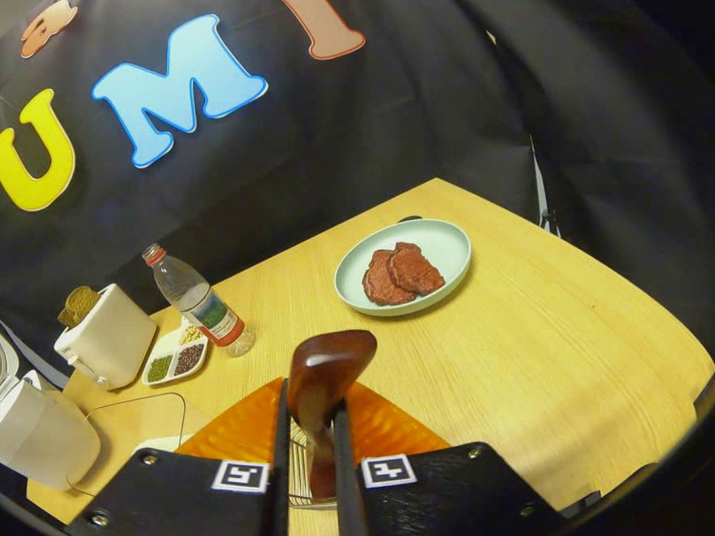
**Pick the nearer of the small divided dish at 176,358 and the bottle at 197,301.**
Of the small divided dish at 176,358 and the bottle at 197,301, the lower depth value goes to the bottle.

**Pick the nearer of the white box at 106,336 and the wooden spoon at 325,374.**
Of the white box at 106,336 and the wooden spoon at 325,374, the lower depth value goes to the wooden spoon.

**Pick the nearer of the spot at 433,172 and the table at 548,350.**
Of the spot at 433,172 and the table at 548,350, the lower depth value goes to the table at 548,350.

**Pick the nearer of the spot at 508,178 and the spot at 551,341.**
Of the spot at 508,178 and the spot at 551,341, the lower depth value goes to the spot at 551,341.

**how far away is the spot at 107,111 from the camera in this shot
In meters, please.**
The camera is separated from the spot at 107,111 by 0.413 m.

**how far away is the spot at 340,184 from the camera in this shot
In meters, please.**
Along the camera's viewing axis, the spot at 340,184 is 0.658 m out.

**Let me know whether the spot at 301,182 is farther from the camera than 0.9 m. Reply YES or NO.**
NO

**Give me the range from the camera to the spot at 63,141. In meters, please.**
The spot at 63,141 appears at a camera distance of 0.396 m.

